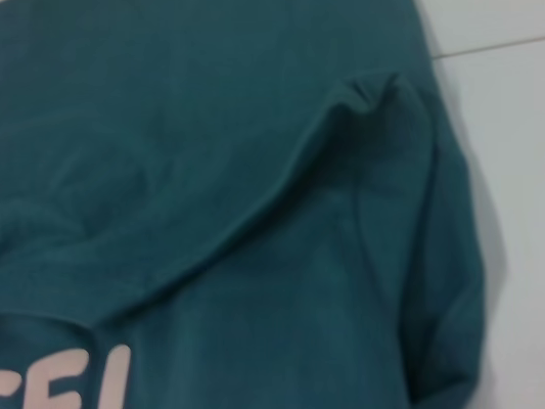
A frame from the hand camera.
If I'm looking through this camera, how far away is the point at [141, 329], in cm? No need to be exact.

31

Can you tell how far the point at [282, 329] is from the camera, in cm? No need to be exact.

28

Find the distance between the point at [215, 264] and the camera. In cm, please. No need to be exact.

31

